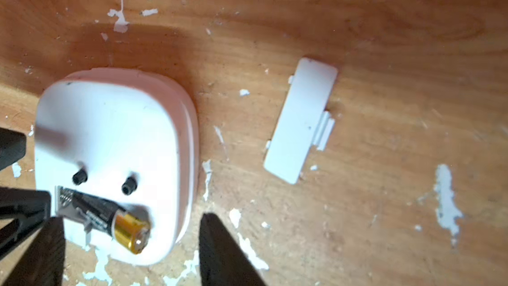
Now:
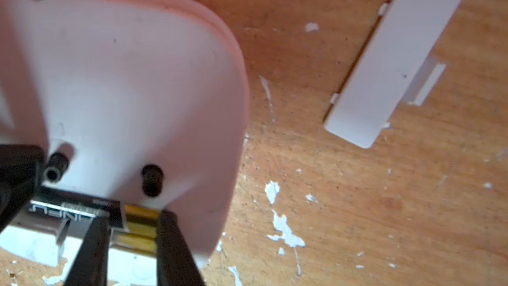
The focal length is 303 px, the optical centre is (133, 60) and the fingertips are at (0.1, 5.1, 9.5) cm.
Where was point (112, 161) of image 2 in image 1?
[110, 175]
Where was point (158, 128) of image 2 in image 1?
[133, 157]
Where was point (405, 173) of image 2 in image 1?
[339, 210]
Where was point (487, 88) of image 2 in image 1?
[390, 140]
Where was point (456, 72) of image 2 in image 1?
[360, 126]
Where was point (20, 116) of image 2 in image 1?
[62, 147]
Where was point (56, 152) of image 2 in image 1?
[80, 168]
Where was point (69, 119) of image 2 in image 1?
[87, 149]
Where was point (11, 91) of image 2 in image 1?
[58, 133]
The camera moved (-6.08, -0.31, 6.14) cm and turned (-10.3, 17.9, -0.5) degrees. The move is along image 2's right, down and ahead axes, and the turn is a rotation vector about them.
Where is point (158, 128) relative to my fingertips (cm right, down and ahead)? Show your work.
Same point in image 1: (133, 157)
Lens distortion: small
With the camera's turn undone = (133, 157) rotated by (10.3, -17.9, 0.5) degrees = (36, 102)
Disparity in x = 36 − 158 = -122 px
Pixels from centre = 36 − 133 = -97 px
Depth = (focal length × move right − pixels from centre × move ahead) / disparity = (303 × (-6.08) − (-97) × 6.14) / (-122) = (-1842.24 − (-595.58)) / (-122) = -1246.66 / (-122) = 10.2 cm
Right of the camera ≈ 0.8 cm
Down from the camera ≈ 2.1 cm
Offset = (right, down, depth) − fingertips = (0.8, 2.1, 10.2) − (0.1, 5.1, 9.5) = (0.7, -3.0, 0.7) cm
Between the fingers? no
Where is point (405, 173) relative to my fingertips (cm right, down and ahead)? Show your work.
Same point in image 1: (339, 210)
Lens distortion: small
With the camera's turn undone = (339, 210) rotated by (10.3, -17.9, 0.5) degrees = (213, 133)
Disparity in x = 213 − 405 = -192 px
Pixels from centre = 213 − 133 = 80 px
Depth = (focal length × move right − pixels from centre × move ahead) / disparity = (303 × (-6.08) − 80 × 6.14) / (-192) = (-1842.24 − 491.2) / (-192) = -2333.44 / (-192) = 12.2 cm
Right of the camera ≈ 11.0 cm
Down from the camera ≈ 4.2 cm
Offset = (right, down, depth) − fingertips = (11.0, 4.2, 12.2) − (0.1, 5.1, 9.5) = (10.9, -0.9, 2.7) cm
Between the fingers? no
